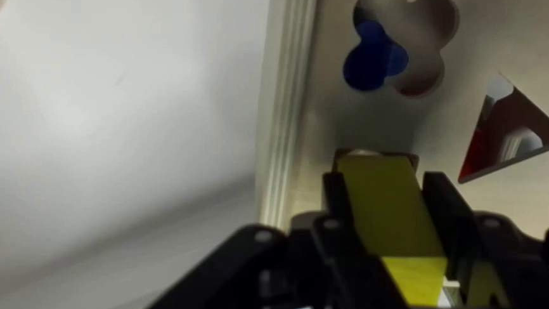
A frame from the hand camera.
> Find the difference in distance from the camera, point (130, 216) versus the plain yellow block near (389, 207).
It's 19.3 cm deeper.
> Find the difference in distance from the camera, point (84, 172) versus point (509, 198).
Just about 13.3 cm.
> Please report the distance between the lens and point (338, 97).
It's roughly 17.0 cm from the lens.
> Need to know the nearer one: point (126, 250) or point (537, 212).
Point (537, 212) is the nearer one.
